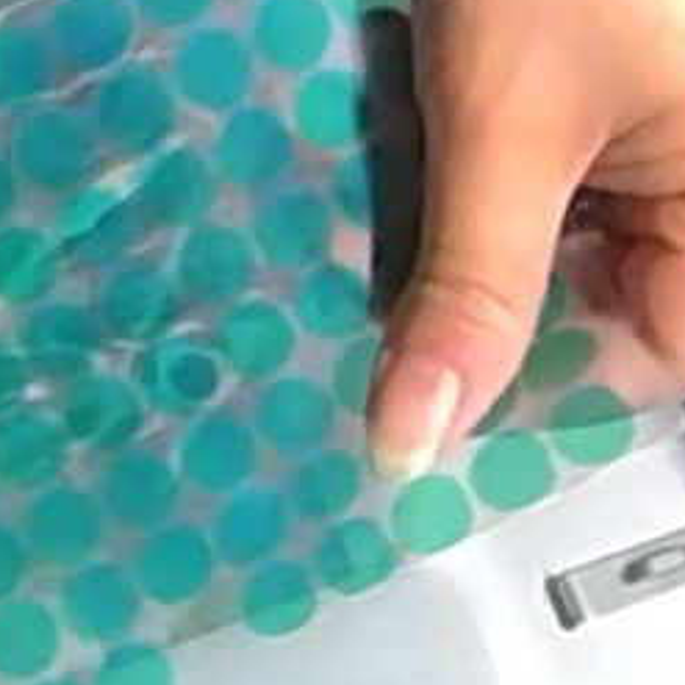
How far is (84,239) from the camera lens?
0.26 m

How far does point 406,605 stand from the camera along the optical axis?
33.5cm

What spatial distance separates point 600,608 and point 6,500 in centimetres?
11.9

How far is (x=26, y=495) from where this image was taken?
27.1 cm

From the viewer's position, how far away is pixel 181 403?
10.60 inches

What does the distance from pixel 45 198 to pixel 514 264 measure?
0.225ft

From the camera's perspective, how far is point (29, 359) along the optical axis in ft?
0.88

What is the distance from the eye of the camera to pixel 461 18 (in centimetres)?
24.0

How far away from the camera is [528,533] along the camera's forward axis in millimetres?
339

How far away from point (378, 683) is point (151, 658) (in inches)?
2.98

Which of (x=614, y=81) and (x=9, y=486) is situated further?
(x=9, y=486)

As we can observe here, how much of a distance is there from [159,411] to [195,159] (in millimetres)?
39

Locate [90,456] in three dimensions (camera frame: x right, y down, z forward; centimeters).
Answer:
(-3.8, 1.7, 27.1)

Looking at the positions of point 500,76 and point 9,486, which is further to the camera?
point 9,486

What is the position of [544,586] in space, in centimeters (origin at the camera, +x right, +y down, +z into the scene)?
(3.8, 4.6, 33.5)

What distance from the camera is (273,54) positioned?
0.852 feet

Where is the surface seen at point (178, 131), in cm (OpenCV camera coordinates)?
(-2.4, -3.1, 25.8)

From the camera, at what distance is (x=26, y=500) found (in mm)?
271

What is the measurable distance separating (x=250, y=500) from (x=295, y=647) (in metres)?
0.07

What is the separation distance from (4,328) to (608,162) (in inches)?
3.62
